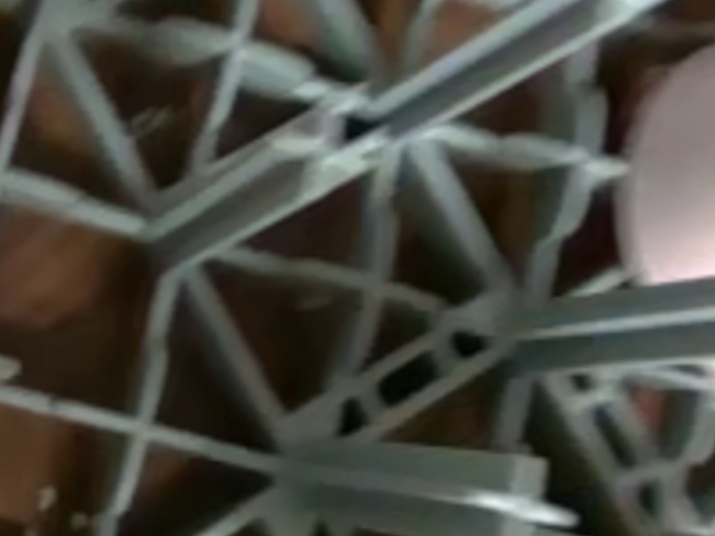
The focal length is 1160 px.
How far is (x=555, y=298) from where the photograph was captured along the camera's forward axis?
24.8 centimetres

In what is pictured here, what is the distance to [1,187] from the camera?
20.9cm

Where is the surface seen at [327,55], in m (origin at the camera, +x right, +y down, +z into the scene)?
(-0.007, -0.044, 0.241)

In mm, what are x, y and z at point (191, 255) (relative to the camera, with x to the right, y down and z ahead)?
(-32, -2, 221)

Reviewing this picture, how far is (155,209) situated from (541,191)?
8.0 cm

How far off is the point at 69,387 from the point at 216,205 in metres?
0.046

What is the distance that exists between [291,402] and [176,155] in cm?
5.4

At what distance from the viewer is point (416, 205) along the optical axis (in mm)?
244

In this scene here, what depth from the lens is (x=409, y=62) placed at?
242 millimetres

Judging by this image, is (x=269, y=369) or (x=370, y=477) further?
(x=269, y=369)

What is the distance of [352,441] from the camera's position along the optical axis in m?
0.211

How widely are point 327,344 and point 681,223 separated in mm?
70

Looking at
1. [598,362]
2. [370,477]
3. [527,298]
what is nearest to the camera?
[370,477]

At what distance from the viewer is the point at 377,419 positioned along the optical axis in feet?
0.763

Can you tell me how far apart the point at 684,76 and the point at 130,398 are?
0.128 m

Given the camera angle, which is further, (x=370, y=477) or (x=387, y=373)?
(x=387, y=373)

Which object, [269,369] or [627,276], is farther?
[627,276]

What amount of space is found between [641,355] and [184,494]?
3.36 inches

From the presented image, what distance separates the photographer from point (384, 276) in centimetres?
23.8

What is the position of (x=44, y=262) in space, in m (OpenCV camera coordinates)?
(-0.061, -0.001, 0.220)

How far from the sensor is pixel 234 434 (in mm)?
225

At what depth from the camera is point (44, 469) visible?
0.720 ft

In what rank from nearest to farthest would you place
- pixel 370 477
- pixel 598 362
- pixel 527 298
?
pixel 370 477 → pixel 598 362 → pixel 527 298
